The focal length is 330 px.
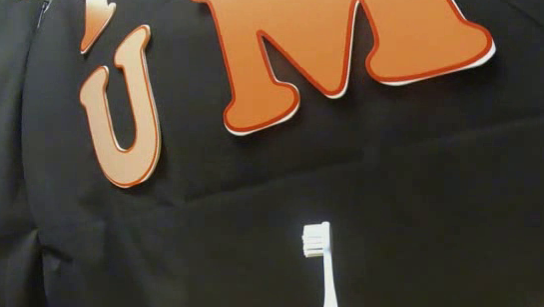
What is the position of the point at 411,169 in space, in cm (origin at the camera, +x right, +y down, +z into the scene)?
(15.7, 1.9, 33.7)

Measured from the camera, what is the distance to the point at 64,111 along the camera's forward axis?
2.205ft

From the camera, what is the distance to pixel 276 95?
402 millimetres

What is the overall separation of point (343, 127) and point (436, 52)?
0.147m

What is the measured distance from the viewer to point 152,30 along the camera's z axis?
50.2 centimetres

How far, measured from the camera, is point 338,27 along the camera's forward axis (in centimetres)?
34.8

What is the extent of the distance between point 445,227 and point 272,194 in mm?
229

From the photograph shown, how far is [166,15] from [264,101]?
272mm

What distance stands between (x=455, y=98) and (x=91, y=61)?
707 mm

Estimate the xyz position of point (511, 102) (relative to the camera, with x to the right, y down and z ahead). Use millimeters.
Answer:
(253, -70, 270)

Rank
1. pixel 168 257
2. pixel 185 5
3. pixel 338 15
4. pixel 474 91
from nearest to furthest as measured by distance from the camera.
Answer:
1. pixel 474 91
2. pixel 338 15
3. pixel 185 5
4. pixel 168 257

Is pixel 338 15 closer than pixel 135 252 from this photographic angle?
Yes

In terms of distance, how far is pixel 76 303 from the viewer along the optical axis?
1.886 feet

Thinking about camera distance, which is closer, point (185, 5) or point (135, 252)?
point (185, 5)

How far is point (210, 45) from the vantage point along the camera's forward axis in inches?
17.47

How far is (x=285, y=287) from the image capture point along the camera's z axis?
44.3 cm

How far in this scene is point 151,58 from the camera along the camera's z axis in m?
0.507

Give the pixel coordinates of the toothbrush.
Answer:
(328, 301)
